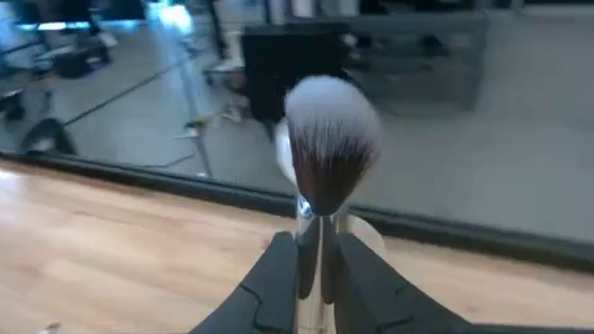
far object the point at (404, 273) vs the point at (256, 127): The point at (256, 127).
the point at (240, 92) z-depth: 9.5 feet.
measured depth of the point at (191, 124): 8.6 feet.
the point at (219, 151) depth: 7.4 feet.
